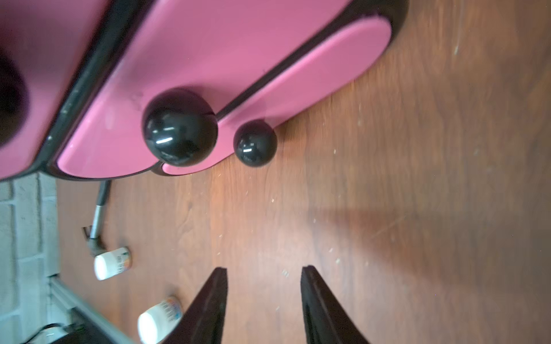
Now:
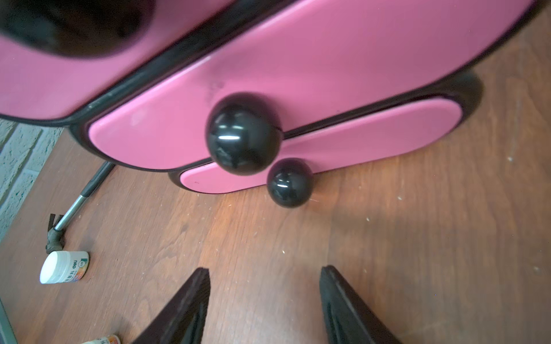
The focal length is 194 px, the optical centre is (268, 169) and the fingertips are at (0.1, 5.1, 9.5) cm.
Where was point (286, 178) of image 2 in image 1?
[249, 142]
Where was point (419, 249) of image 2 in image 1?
[381, 164]
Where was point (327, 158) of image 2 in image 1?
[283, 110]
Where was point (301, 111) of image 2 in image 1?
[231, 83]
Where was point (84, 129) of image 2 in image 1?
[54, 166]
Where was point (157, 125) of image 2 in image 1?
[107, 143]
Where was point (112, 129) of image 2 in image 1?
[75, 158]
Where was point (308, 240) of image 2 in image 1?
[289, 185]
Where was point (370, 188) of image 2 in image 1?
[333, 121]
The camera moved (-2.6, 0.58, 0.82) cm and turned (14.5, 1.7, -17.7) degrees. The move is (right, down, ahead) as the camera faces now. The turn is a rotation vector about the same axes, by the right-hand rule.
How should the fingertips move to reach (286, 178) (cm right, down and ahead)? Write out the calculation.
Match in image 1: (249, 142)
Lens distortion: small
Corrected for the turn = (249, 142) rotated by (-14.5, -1.7, 17.7) degrees = (245, 185)
Shift in x = 245 - 286 = -41 px
Pixels from centre = 245 - 268 = -23 px
Depth = (focal length * move right - pixels from centre * move ahead) / shift = (194 * (-2.6) - (-23) * 0.82) / (-41) = (-504.4 - (-18.86)) / (-41) = -485.54 / (-41) = 11.8 cm
Right of the camera = (x - centre x) * depth / focal length = (286 - 268) * 11.8 / 194 = 1.1 cm
Down from the camera = (y - centre y) * depth / focal length = (178 - 169) * 11.8 / 194 = 0.5 cm
From the fingertips = (right, down, depth) - fingertips = (1.1, 0.5, 11.8) - (0.1, 5.1, 9.5) = (1.0, -4.6, 2.3) cm
Between the fingers? no
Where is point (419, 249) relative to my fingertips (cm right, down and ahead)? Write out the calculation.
Match in image 1: (381, 164)
Lens distortion: small
Corrected for the turn = (381, 164) rotated by (-14.5, -1.7, 17.7) degrees = (367, 248)
Shift in x = 367 - 419 = -52 px
Pixels from centre = 367 - 268 = 99 px
Depth = (focal length * move right - pixels from centre * move ahead) / shift = (194 * (-2.6) - 99 * 0.82) / (-52) = (-504.4 - 81.18) / (-52) = -585.58 / (-52) = 11.3 cm
Right of the camera ~ 8.9 cm
Down from the camera ~ 4.3 cm
From the fingertips = (right, down, depth) - fingertips = (8.9, 4.3, 11.3) - (0.1, 5.1, 9.5) = (8.8, -0.8, 1.8) cm
Between the fingers? no
